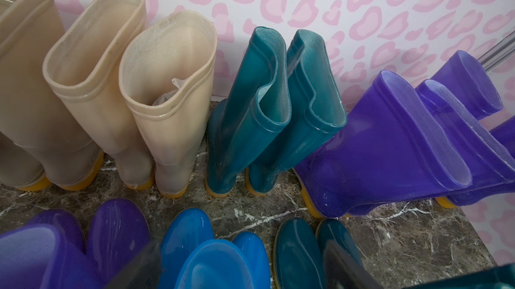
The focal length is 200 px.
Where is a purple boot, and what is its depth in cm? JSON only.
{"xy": [390, 158], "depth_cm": 26.8}
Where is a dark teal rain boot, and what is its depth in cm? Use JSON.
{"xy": [250, 117], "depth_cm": 20.2}
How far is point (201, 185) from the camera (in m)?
0.417
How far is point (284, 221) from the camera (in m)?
0.419
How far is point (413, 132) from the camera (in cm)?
24.1
